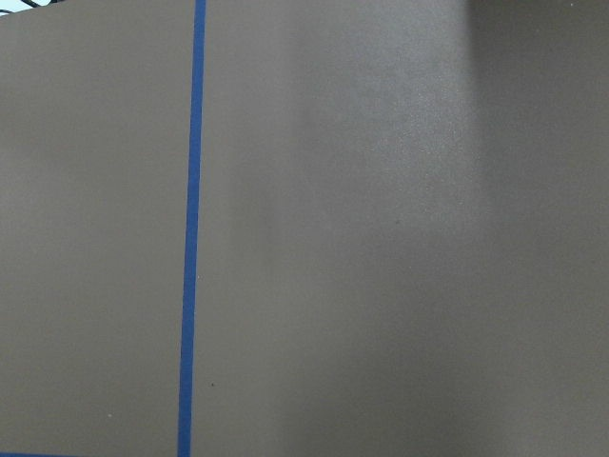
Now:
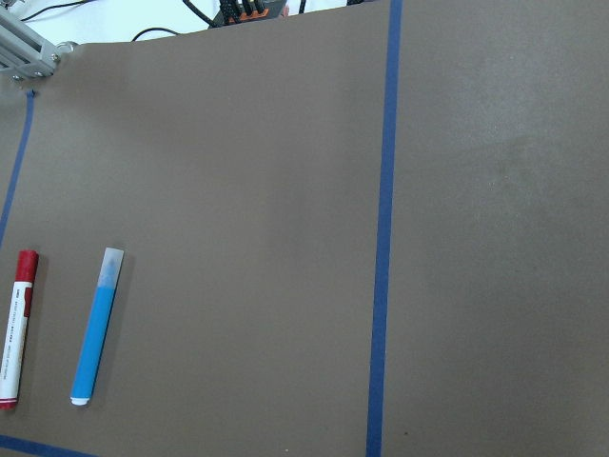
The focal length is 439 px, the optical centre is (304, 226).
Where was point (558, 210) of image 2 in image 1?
[338, 169]
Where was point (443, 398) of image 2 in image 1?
[244, 349]
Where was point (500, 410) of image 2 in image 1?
[291, 354]
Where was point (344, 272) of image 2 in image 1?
[158, 243]
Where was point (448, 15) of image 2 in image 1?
out of view
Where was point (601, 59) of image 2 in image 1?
[376, 26]
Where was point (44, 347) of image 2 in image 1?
out of view
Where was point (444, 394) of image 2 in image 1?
[245, 345]
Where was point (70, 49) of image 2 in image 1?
out of view
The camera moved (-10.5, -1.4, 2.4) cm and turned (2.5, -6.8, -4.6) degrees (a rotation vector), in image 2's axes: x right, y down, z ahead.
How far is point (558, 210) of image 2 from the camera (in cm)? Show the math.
In image 1: (338, 169)
Lens distortion: small
With the camera's turn undone = (338, 169) rotated by (-2.5, 6.8, 4.6) degrees = (395, 193)
Parallax in x = 395 - 558 = -163 px
Pixels from centre = 395 - 304 = 91 px
Depth = (focal length × move right - pixels from centre × move ahead) / parallax = (439 × (-10.5) - 91 × 2.4) / (-163) = (-4609.5 - 218.4) / (-163) = -4827.9 / (-163) = 29.6 cm
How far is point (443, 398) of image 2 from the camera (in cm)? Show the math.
In image 1: (244, 349)
Lens distortion: small
With the camera's turn undone = (244, 349) rotated by (-2.5, 6.8, 4.6) degrees = (286, 365)
Parallax in x = 286 - 443 = -157 px
Pixels from centre = 286 - 304 = -18 px
Depth = (focal length × move right - pixels from centre × move ahead) / parallax = (439 × (-10.5) - (-18) × 2.4) / (-157) = (-4609.5 - (-43.2)) / (-157) = -4566.3 / (-157) = 29.1 cm
